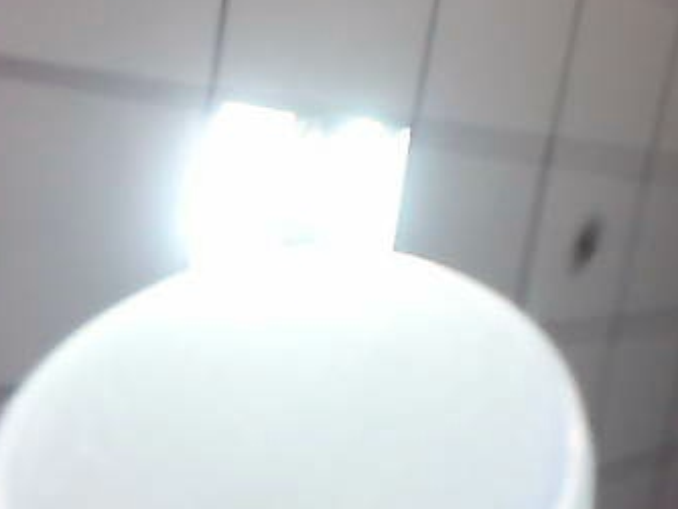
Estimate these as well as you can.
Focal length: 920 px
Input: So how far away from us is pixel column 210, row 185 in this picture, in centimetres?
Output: 175.9cm
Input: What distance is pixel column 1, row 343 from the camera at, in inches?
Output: 61.6in
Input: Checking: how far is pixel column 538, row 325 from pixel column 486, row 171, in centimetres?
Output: 53.0cm
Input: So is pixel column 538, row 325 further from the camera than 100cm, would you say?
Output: yes
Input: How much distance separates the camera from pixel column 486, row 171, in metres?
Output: 2.241m
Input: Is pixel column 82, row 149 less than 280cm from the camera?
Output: yes
